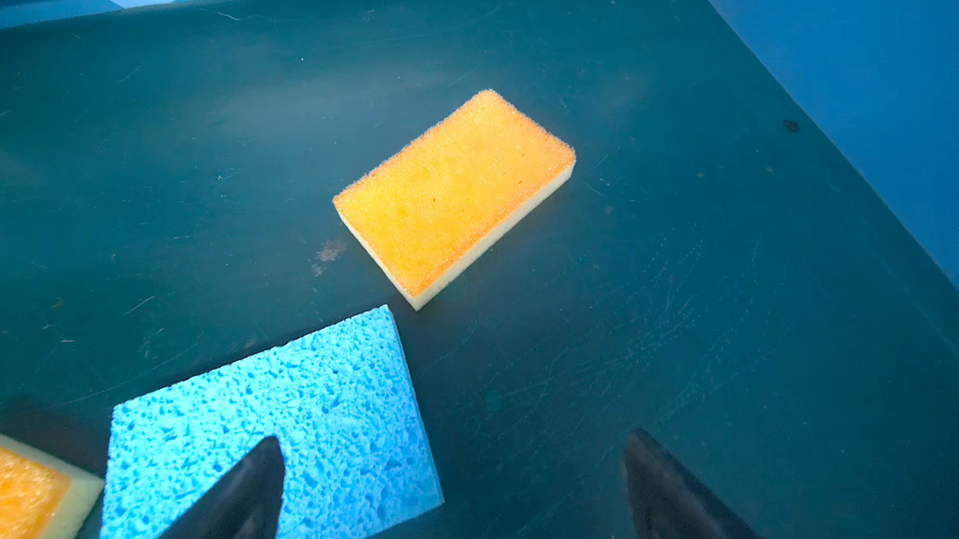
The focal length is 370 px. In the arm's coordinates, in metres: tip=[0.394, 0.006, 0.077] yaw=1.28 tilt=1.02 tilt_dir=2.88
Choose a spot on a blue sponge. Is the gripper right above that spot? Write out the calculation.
Blue sponge: pixel (314, 396)
Spot straight below the gripper: (451, 463)
Offset right in the picture ≈ -0.055 m
Offset up in the picture ≈ 0.022 m
Picture right, in the arm's axes = (cos(yaw), sin(yaw)) = (cos(1.28), sin(1.28)) = (0.287, 0.958)
Picture up, in the arm's axes = (-sin(yaw), cos(yaw)) = (-0.958, 0.287)
Move = offset right × picture right + offset up × picture up = -0.055 × (0.287, 0.958) + 0.022 × (-0.958, 0.287) = (-0.037, -0.046) m
Goal = tip + move = (0.394, 0.006) + (-0.037, -0.046) = (0.357, -0.040) m
Length of the move = √((-0.037)² + (-0.046)²) = 0.059 m
Lined up (within 0.02 m)? 0.059 ≥ 0.02, so no
